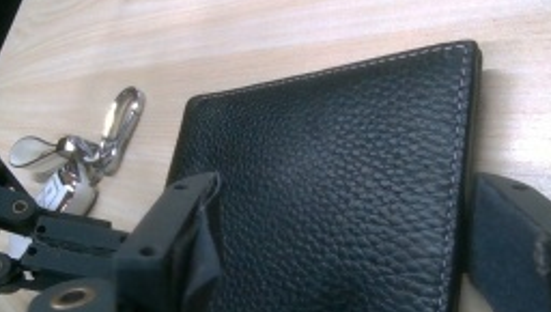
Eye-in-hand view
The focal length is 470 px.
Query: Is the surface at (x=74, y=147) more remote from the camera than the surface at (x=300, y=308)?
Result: Yes.
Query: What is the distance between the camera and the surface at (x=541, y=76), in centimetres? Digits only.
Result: 11.3
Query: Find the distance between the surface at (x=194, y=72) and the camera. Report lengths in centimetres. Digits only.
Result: 22.4
